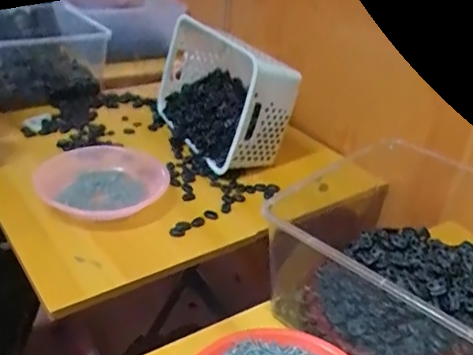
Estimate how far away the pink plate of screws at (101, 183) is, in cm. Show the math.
Edge pixels: (32, 180), (170, 180)
Actual span ≈ 21.8 cm
Apparent span = 170 - 32 = 138 px
Focal length ≈ 500 px
Distance = focal length * actual span / apparent span = 500 * 21.8 / 138 = 79.0 cm
